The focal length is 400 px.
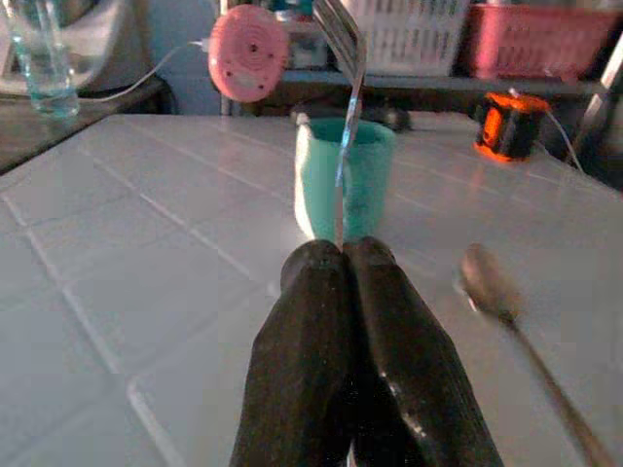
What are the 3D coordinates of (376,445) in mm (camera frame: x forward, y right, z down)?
(61, 10, 34)

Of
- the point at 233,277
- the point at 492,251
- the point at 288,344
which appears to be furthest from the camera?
the point at 492,251

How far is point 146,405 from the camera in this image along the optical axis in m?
0.191

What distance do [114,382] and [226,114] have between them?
2.011 ft

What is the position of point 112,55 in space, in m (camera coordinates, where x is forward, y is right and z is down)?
(0.773, -0.392, -0.337)

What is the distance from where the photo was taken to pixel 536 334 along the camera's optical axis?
24.9 centimetres

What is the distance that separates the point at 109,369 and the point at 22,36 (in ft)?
1.998

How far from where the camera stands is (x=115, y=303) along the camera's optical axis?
0.836 ft

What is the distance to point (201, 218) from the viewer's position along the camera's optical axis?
363 millimetres

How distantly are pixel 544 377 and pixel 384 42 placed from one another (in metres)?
0.606

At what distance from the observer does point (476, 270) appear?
0.275 metres

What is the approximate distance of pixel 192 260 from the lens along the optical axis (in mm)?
302

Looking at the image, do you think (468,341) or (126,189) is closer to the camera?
(468,341)

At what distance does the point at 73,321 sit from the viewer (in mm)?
238

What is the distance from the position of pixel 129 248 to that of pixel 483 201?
356 mm

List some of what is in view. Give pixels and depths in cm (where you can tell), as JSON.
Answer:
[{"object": "fork", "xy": [352, 109]}, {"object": "spoon", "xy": [501, 302], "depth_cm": 25.6}]

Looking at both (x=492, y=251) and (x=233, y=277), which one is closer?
(x=233, y=277)

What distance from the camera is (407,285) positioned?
0.245 ft
